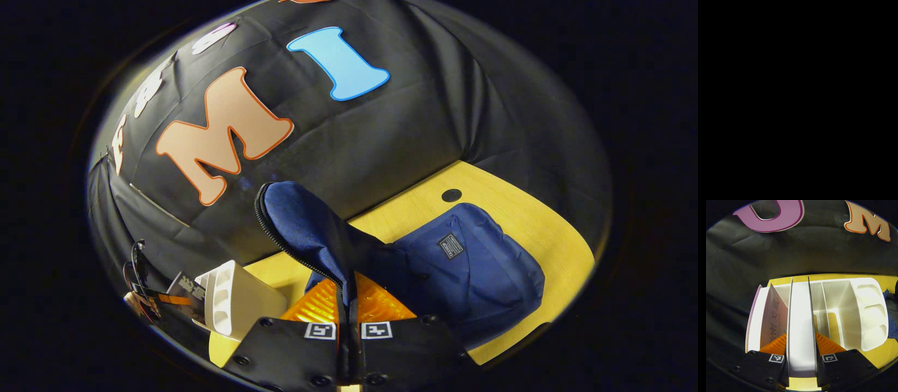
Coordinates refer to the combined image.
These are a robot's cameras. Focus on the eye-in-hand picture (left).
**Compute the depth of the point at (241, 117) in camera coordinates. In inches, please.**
12.4 inches

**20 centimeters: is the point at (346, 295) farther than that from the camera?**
no

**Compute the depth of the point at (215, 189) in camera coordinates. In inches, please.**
15.3 inches

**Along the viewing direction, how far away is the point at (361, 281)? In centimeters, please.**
12.3 centimeters

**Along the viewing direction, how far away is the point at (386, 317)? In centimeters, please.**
7.6 centimeters

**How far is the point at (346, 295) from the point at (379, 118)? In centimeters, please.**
42.3 centimeters

